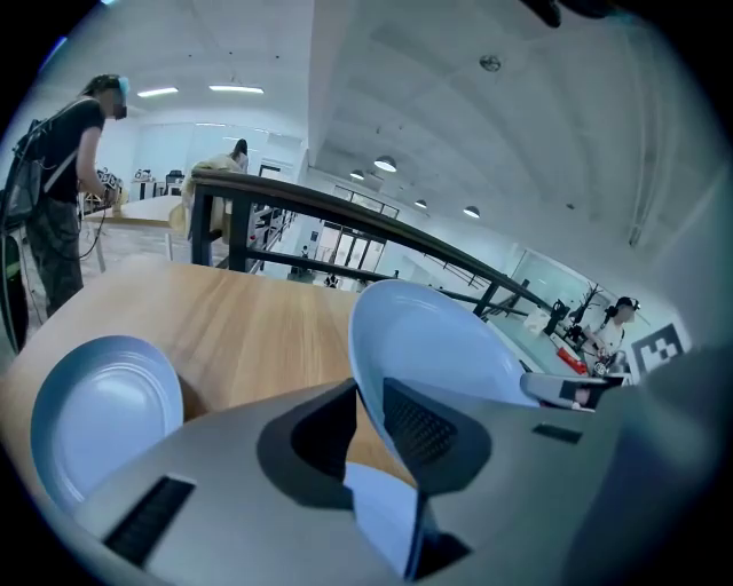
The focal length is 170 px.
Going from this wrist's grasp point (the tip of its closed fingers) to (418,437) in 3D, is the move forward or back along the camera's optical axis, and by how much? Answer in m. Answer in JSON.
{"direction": "back", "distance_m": 0.031}

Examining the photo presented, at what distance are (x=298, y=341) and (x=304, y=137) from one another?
4964 mm

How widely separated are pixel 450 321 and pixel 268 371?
0.273 m

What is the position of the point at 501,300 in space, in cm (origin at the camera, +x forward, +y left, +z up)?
(379.2, -344.6, -13.8)

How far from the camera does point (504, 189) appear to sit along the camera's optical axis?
3.769 metres

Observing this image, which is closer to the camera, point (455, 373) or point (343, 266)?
point (455, 373)

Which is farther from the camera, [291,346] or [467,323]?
[291,346]

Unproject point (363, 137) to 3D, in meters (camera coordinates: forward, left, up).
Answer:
(3.967, 0.081, 4.527)

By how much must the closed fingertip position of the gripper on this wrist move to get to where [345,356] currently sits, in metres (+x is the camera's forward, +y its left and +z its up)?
(0.210, 0.048, -0.065)

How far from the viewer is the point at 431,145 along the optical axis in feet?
11.348

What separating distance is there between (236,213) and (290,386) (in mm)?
511

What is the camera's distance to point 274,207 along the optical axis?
1.491 feet

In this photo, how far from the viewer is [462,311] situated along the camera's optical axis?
0.222 metres

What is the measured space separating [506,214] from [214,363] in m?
6.589

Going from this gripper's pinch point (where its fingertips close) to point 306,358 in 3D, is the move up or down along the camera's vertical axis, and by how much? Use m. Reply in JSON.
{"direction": "down", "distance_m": 0.057}

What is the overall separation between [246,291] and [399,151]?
19.256 feet

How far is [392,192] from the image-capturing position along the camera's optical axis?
623.0 cm

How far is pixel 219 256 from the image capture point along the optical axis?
0.558 meters

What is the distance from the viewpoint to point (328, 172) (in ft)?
17.463

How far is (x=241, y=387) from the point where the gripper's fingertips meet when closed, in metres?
0.211

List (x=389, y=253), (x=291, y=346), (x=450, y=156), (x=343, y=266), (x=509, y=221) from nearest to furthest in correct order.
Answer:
(x=291, y=346) → (x=343, y=266) → (x=450, y=156) → (x=509, y=221) → (x=389, y=253)

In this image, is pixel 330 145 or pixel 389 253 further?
pixel 389 253

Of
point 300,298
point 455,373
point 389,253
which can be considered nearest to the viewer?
point 455,373

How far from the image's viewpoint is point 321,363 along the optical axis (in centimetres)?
28.4

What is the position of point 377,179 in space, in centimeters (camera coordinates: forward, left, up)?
(572.5, -40.5, 431.6)

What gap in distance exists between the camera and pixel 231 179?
362 mm

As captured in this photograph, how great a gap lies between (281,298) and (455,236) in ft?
23.096
